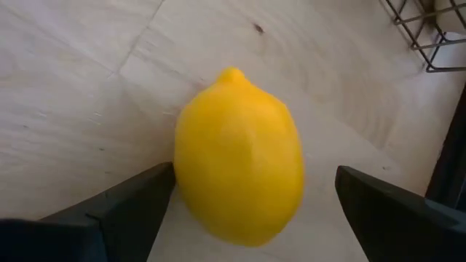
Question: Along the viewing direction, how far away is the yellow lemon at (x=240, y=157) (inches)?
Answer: 3 inches

